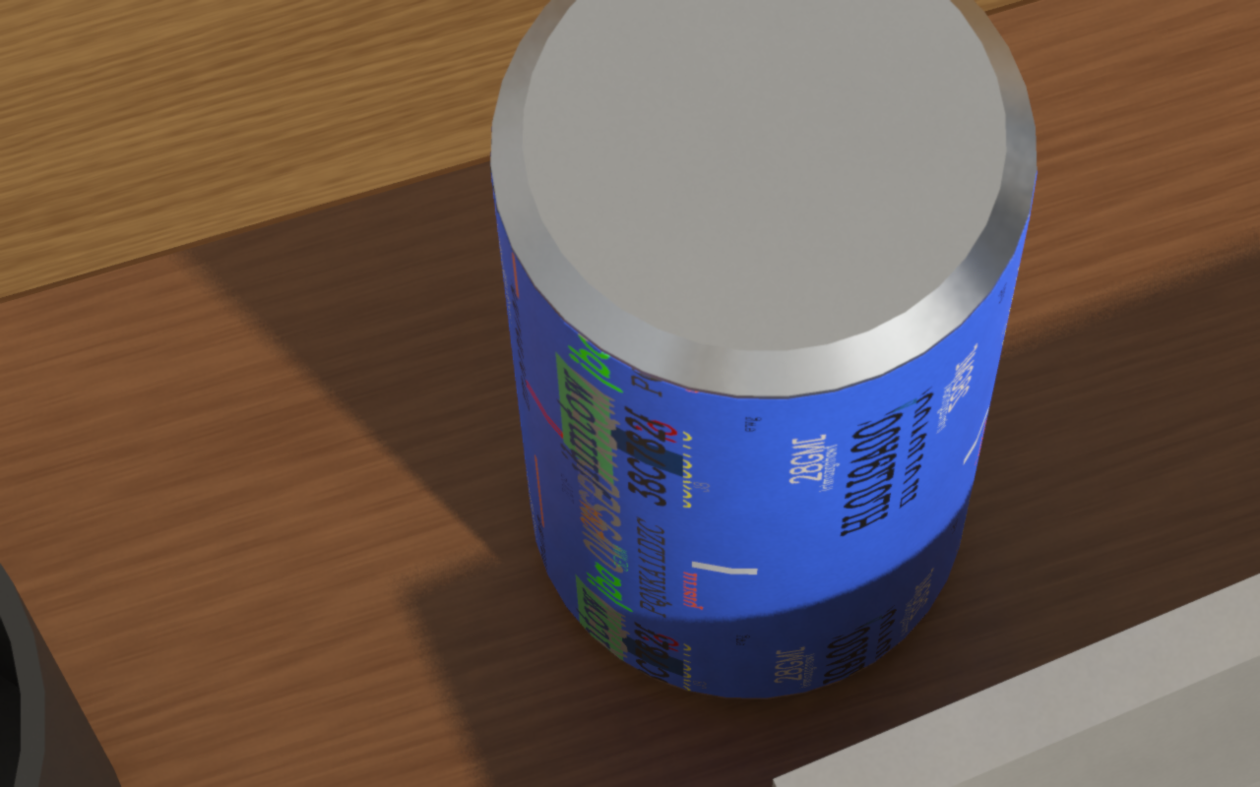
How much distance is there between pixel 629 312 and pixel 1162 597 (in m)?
0.145

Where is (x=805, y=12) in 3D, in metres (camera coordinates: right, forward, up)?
(0.021, 0.405, 0.046)

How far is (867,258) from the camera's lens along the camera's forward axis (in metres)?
0.392

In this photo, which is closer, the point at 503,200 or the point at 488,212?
the point at 503,200

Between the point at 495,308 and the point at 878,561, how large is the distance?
0.097 m

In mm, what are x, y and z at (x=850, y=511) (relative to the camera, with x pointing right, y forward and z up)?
(28, 429, -15)

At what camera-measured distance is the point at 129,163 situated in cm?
157.7

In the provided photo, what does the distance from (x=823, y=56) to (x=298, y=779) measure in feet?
0.501

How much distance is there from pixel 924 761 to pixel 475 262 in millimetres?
144

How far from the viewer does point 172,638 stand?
1.652ft

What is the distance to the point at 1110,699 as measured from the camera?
419 millimetres

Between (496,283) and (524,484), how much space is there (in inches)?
1.36

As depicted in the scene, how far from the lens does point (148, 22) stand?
1607 mm

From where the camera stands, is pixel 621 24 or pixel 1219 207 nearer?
pixel 621 24

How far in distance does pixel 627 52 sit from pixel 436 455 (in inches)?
4.96

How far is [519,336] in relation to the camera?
16.69 inches

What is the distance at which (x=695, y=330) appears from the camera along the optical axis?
388mm

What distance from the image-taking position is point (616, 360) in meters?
0.392

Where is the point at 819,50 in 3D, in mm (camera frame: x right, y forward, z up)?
(23, 403, 41)

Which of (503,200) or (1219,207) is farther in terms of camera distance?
(1219,207)

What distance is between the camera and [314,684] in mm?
500
